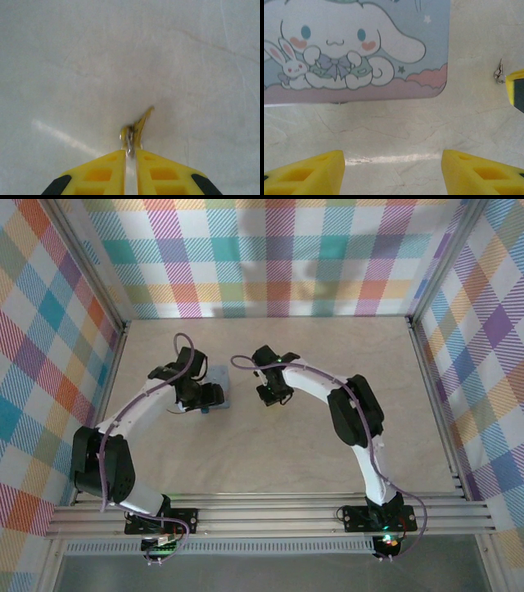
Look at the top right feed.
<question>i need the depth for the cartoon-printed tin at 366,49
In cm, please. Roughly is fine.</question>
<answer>11</answer>
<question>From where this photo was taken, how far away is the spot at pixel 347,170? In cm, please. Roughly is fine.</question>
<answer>20</answer>
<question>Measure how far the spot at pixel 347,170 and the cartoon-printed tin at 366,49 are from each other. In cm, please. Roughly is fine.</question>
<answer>16</answer>
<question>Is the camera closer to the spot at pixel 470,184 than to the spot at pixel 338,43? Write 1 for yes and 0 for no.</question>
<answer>1</answer>
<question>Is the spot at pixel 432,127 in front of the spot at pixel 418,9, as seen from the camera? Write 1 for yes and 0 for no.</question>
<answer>0</answer>
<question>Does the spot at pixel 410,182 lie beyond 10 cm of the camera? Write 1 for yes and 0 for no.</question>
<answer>1</answer>
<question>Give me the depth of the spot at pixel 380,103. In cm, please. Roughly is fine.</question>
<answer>19</answer>
